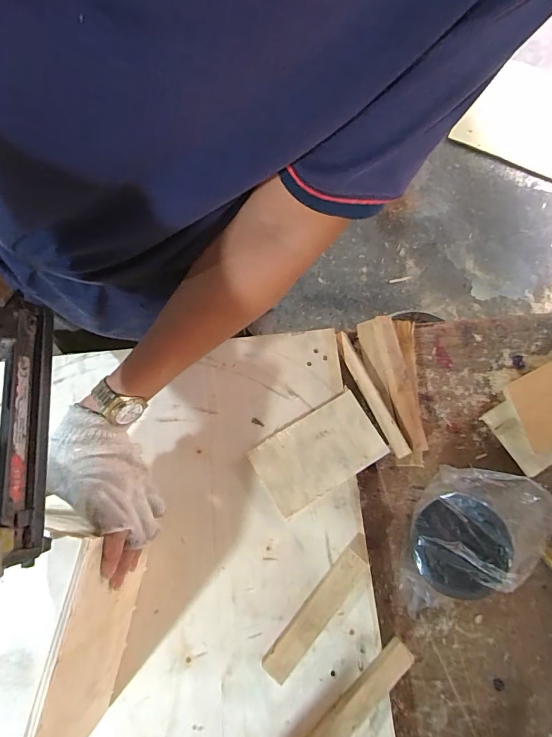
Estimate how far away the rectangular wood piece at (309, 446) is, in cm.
49.4
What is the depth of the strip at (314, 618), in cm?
44.0
